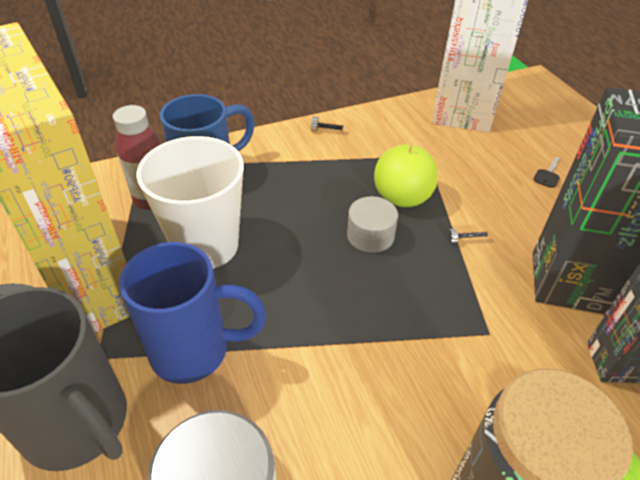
**Question:** What's the depth of the bolt seen at (318, 124) in this frame in millimetres? No need to be exact.
**Answer:** 683

**Question:** For this photo, is the mug seen at (189, 326) or point (439, 319) closer to the camera?
**Answer:** mug seen at (189, 326)

**Question:** what is distance of point (601, 285) to the camera
I need it in millimetres. No need to be exact.
**Answer:** 478

